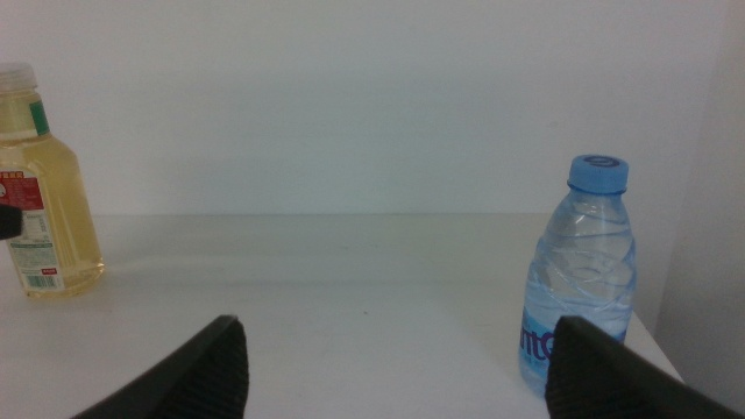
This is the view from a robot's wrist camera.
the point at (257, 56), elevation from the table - 20 centimetres.
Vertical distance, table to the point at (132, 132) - 11 centimetres.
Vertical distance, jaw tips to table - 18 centimetres.
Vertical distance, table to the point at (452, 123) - 12 centimetres.
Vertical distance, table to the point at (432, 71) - 18 centimetres.
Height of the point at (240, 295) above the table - 0 centimetres.
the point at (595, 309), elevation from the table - 8 centimetres.
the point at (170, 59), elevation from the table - 20 centimetres.
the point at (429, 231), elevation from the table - 0 centimetres.
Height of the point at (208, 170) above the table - 6 centimetres.
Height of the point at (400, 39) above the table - 21 centimetres.
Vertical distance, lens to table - 26 centimetres.
